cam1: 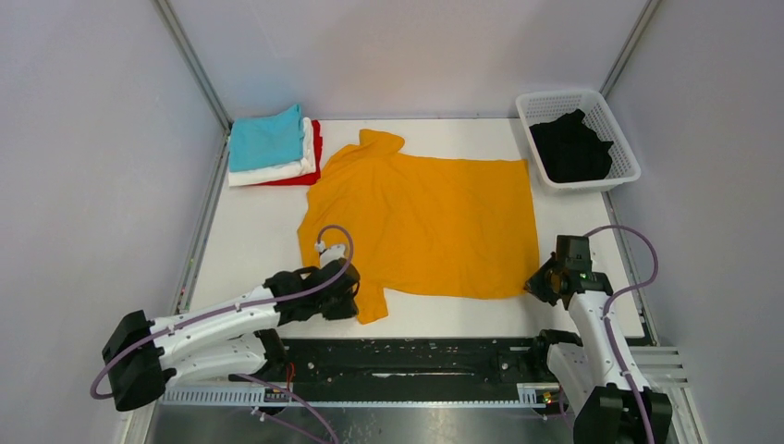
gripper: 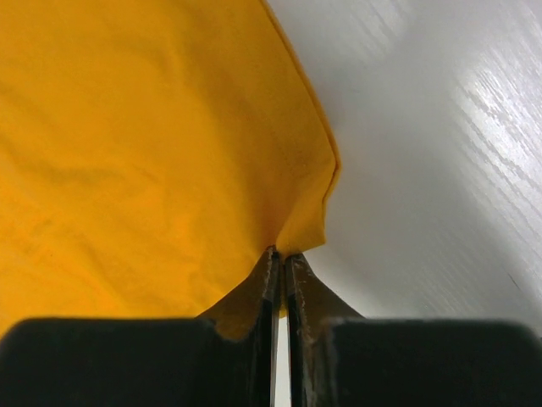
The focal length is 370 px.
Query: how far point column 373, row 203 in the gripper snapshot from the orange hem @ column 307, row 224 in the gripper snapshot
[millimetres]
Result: 30mm.
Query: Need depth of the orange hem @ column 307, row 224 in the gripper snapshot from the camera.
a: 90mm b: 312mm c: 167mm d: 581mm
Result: c
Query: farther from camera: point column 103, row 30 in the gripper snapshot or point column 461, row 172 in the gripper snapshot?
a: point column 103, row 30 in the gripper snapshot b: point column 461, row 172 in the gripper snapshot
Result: a
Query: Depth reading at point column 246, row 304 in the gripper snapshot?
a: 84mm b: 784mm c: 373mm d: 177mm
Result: a
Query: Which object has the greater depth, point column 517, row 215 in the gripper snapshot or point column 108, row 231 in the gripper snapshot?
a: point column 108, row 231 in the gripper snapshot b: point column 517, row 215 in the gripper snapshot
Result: a
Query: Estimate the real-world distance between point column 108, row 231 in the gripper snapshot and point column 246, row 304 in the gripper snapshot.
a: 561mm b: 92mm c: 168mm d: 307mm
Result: c
